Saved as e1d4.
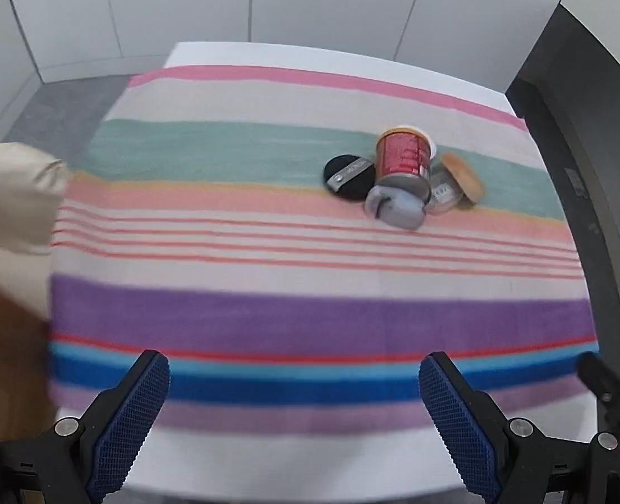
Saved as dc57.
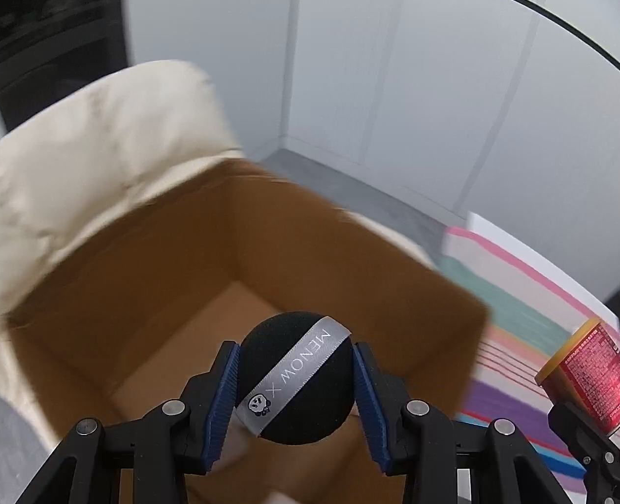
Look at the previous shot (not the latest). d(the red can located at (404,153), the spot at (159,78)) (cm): 32.0
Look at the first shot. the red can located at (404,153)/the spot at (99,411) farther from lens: red can located at (404,153)
